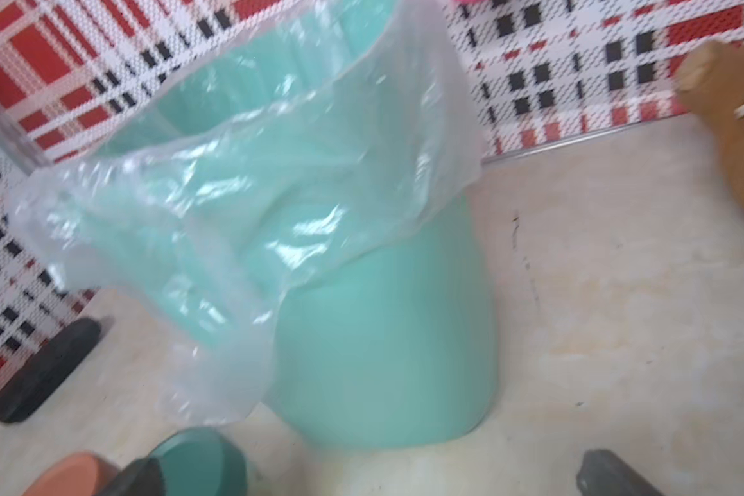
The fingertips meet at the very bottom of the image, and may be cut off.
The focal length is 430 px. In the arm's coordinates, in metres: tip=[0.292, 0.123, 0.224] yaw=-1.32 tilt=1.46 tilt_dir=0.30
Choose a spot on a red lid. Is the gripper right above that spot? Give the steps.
Red lid: pixel (83, 473)
Going straight down, the gripper lands: below the image
Offset right in the image ≈ -0.253 m
Offset up in the image ≈ 0.112 m
Image right, in the arm's axes = (cos(yaw), sin(yaw)) = (cos(-1.32), sin(-1.32)) = (0.248, -0.969)
Image up, in the arm's axes = (-sin(yaw), cos(yaw)) = (0.969, 0.248)
Move = offset right · image right + offset up · image up = -0.253 · (0.248, -0.969) + 0.112 · (0.969, 0.248) = (0.046, 0.273) m
Goal = tip + move = (0.292, 0.123) + (0.046, 0.273) = (0.338, 0.396) m
Length of the move = √(0.046² + 0.273²) = 0.277 m
Lined up (within 0.02 m)? 0.277 ≥ 0.02, so no
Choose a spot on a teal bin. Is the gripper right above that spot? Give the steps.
Teal bin: pixel (271, 206)
Going straight down, the gripper lands: below the image
Offset right in the image ≈ -0.034 m
Offset up in the image ≈ 0.106 m
Image right, in the arm's axes = (cos(yaw), sin(yaw)) = (cos(-1.32), sin(-1.32)) = (0.248, -0.969)
Image up, in the arm's axes = (-sin(yaw), cos(yaw)) = (0.969, 0.248)
Move = offset right · image right + offset up · image up = -0.034 · (0.248, -0.969) + 0.106 · (0.969, 0.248) = (0.094, 0.059) m
Goal = tip + move = (0.292, 0.123) + (0.094, 0.059) = (0.386, 0.182) m
Length of the move = √(0.094² + 0.059²) = 0.111 m
Lined up (within 0.02 m)? 0.111 ≥ 0.02, so no
